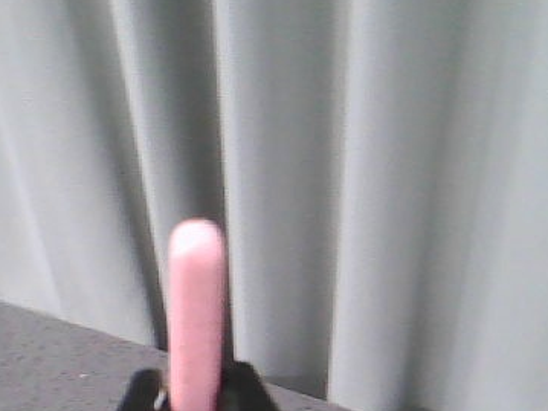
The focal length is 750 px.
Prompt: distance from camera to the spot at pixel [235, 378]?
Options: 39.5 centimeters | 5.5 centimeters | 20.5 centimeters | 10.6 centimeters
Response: 10.6 centimeters

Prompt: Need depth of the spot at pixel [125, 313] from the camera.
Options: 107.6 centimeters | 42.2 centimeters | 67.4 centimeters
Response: 67.4 centimeters

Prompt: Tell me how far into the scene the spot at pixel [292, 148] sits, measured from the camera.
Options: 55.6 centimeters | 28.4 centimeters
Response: 55.6 centimeters

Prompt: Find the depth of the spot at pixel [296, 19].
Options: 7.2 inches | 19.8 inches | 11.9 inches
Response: 19.8 inches

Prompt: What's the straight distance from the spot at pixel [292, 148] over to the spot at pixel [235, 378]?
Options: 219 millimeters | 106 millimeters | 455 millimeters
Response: 455 millimeters

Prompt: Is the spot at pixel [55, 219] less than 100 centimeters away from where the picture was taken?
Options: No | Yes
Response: Yes

